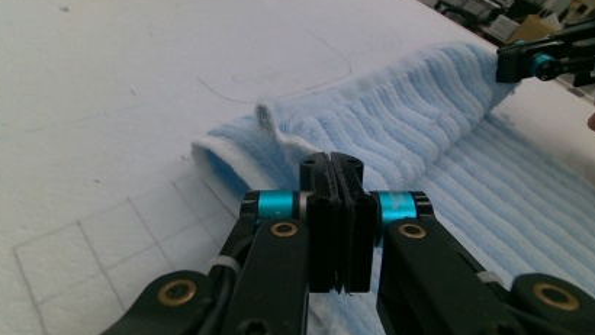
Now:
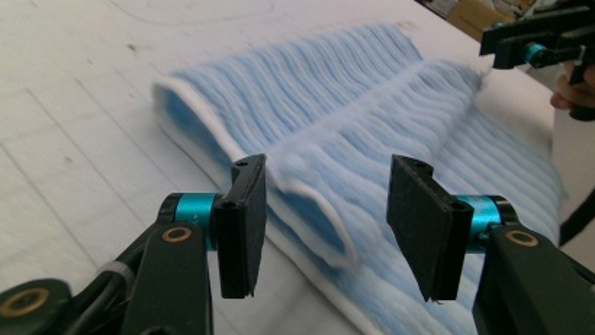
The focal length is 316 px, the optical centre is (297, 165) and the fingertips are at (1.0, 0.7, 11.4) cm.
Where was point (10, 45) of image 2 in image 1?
[113, 144]
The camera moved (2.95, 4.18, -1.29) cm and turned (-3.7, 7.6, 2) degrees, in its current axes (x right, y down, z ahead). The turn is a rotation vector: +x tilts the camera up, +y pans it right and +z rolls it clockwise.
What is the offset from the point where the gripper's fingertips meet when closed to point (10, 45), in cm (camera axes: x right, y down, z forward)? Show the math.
Match in image 1: (113, 144)
Lens distortion: small
With the camera's turn undone = (113, 144) rotated by (3.7, -7.6, -2) degrees = (49, 128)
Disparity in y = 128 - 45 = 83 px
Pixels from centre = 128 - 165 = -37 px
Depth = (focal length × move down - pixels from centre × move ahead) / disparity = (316 × 4.18 - (-37) × (-1.29)) / 83 = (1320.88 - 47.73) / 83 = 1273.15 / 83 = 15.3 cm
Right of the camera = (x - centre x) × depth / focal length = (10 - 297) × 15.3 / 316 = -13.9 cm
Down from the camera = (y - centre y) × depth / focal length = (45 - 165) × 15.3 / 316 = -5.8 cm
Offset = (right, down, depth) - fingertips = (-13.9, -5.8, 15.3) - (1.0, 0.7, 11.4) = (-14.9, -6.5, 3.9) cm
Is that point where the fingertips would close? no
